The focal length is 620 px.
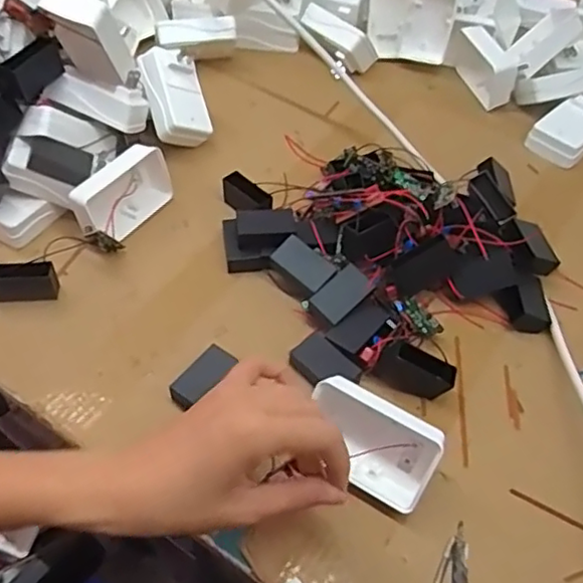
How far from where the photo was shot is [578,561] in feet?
1.30

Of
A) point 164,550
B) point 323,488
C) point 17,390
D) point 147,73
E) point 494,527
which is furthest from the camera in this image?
point 164,550

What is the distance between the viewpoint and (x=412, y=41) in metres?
0.73

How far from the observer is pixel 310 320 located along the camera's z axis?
49.3 centimetres

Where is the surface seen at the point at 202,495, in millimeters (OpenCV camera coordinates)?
(-47, 107, 326)

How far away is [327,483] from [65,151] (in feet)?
1.20

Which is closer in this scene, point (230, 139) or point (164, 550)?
point (230, 139)

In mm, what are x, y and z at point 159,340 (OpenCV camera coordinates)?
(-103, 38, 484)

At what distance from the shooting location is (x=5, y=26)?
0.50 meters

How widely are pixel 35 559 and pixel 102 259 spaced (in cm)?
30.4

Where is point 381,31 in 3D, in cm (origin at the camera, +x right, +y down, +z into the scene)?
(10.6, -30.6, 74.5)

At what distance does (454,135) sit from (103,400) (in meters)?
0.45

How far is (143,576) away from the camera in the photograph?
41.59 inches

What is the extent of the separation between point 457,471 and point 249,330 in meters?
0.19

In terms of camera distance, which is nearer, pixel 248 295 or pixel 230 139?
pixel 248 295

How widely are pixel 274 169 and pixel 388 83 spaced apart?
207mm

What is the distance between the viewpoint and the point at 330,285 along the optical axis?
19.24 inches

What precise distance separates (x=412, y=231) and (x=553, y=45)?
0.32m

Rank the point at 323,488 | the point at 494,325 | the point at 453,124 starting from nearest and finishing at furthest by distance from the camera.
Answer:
1. the point at 323,488
2. the point at 494,325
3. the point at 453,124

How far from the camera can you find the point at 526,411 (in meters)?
0.46

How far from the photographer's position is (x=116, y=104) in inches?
21.61

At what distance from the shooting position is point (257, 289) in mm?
522

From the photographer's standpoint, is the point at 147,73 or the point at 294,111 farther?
the point at 294,111
